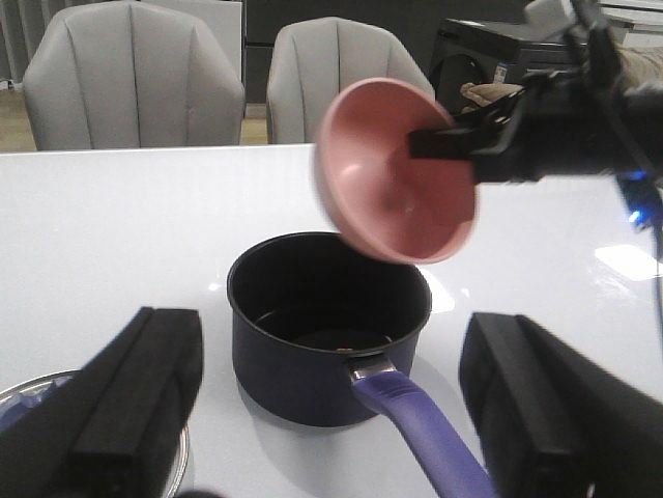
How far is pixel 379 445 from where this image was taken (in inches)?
15.36

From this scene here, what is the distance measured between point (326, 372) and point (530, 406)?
11.53 inches

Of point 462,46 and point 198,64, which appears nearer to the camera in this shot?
point 198,64

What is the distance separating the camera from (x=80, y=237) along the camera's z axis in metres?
0.60

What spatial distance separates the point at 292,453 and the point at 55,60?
41.74 inches

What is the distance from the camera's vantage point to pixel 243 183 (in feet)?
2.56

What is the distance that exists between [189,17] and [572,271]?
1063mm

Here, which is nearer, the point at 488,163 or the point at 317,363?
the point at 488,163

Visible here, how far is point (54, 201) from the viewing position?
0.67 meters

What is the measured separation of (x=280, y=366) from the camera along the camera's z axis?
1.222ft

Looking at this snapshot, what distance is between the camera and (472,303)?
1.848 feet

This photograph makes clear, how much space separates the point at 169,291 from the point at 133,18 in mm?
934

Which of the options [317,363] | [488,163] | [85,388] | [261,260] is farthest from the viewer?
[261,260]

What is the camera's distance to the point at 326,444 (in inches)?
15.23

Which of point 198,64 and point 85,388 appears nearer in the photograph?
point 85,388

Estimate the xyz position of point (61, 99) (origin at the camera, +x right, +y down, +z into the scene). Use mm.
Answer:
(-592, -277, 1120)

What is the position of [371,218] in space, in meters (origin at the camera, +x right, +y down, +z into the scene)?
(0.029, -0.006, 0.375)

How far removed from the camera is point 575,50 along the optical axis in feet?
0.99

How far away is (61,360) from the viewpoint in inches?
17.12

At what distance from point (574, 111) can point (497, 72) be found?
6.058 ft

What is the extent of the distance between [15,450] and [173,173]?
0.76 metres

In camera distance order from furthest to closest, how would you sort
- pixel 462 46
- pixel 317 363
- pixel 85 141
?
1. pixel 462 46
2. pixel 85 141
3. pixel 317 363

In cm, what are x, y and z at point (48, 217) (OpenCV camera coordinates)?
(-35.3, -1.1, 63.6)
